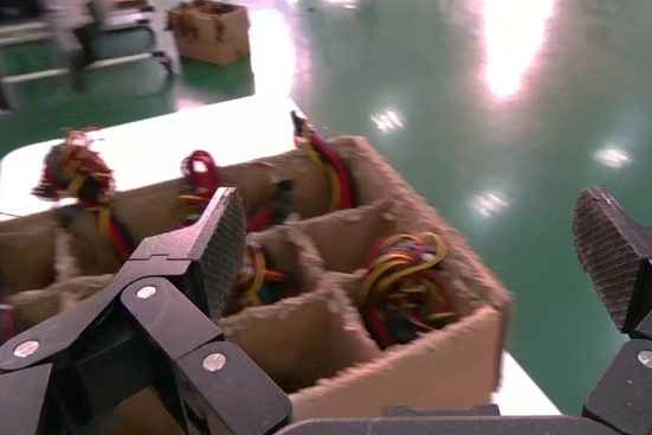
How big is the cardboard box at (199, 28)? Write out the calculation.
Real size ≈ 46.2 cm
Endpoints: (168, 21), (248, 39)
Size in the image = √((248 − 168)² + (39 − 21)²) = 82 px
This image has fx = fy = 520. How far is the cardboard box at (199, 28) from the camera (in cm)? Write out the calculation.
Depth = focal length × real size ÷ size in the image = 520 × 46.2 ÷ 82 = 293.0 cm
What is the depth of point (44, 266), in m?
0.447
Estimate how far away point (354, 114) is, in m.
2.703
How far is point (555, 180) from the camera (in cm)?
228.6
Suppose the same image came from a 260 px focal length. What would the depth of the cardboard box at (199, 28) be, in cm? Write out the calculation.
Depth = focal length × real size ÷ size in the image = 260 × 46.2 ÷ 82 = 146.5 cm
